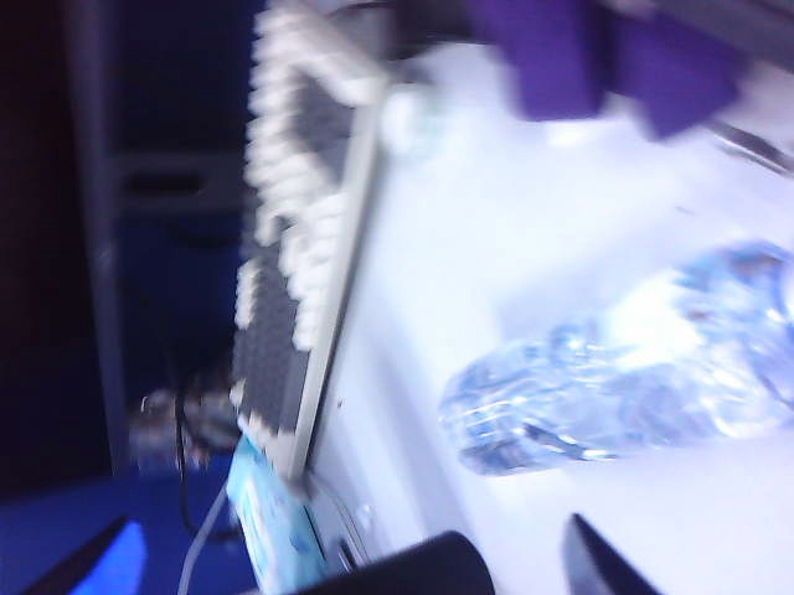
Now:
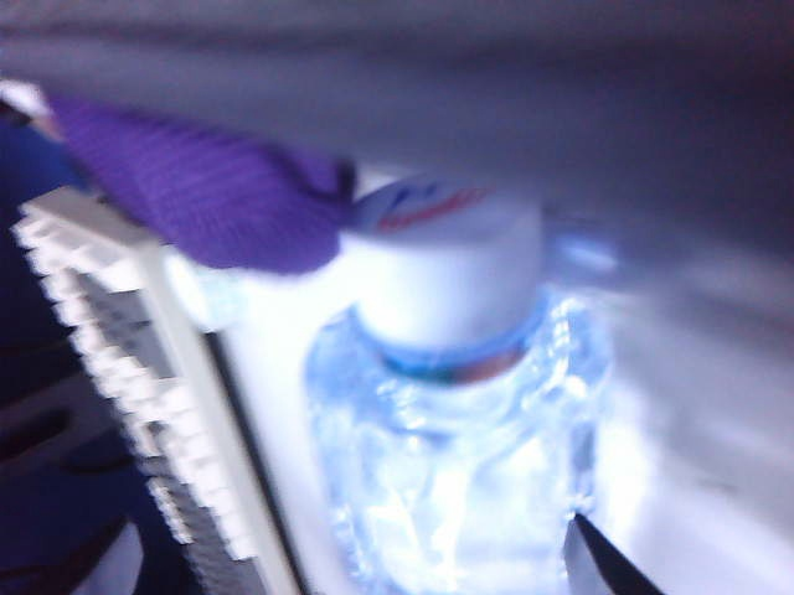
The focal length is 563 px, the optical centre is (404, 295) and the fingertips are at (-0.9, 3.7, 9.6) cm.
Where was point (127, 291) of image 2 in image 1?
[347, 106]
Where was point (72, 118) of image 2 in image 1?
out of view
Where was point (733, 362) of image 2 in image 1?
out of view
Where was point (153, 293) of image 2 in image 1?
[369, 114]
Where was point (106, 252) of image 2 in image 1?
[347, 67]
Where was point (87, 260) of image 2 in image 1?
[324, 68]
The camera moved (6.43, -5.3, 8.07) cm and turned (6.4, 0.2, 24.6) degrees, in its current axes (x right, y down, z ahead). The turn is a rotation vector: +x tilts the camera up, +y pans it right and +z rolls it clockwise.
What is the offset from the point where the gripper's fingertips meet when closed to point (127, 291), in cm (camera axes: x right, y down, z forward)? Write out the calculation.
Same point in image 1: (347, 106)
Lens distortion: small
Without the rotation = (347, 106) rotated by (-6.4, -0.2, -24.6) degrees = (288, 211)
Disparity in x = 288 - 127 = 161 px
Pixels from centre = 288 - 404 = -116 px
Depth = (focal length × move right - pixels from centre × move ahead) / disparity = (563 × 6.43 - (-116) × 8.07) / 161 = (3620.09 - (-936.12)) / 161 = 4556.21 / 161 = 28.3 cm
Right of the camera = (x - centre x) × depth / focal length = (127 - 404) × 28.3 / 563 = -13.9 cm
Down from the camera = (y - centre y) × depth / focal length = (291 - 295) × 28.3 / 563 = -0.2 cm
Offset = (right, down, depth) - fingertips = (-13.9, -0.2, 28.3) - (-0.9, 3.7, 9.6) = (-13.0, -3.9, 18.7) cm
If I closed now, would that point be between the fingertips? no
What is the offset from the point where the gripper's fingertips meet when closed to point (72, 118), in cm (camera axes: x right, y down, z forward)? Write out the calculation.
Same point in image 1: out of view, so can't triangulate
Depth ≈ 12.3 cm
Right of the camera = (x - centre x) × depth / focal length = (72 - 404) × 12.3 / 563 = -7.3 cm
Down from the camera = (y - centre y) × depth / focal length = (118 - 295) × 12.3 / 563 = -3.9 cm
Offset = (right, down, depth) - fingertips = (-7.3, -3.9, 12.3) - (-0.9, 3.7, 9.6) = (-6.4, -7.6, 2.7) cm
If I closed now, would that point be between the fingertips? no
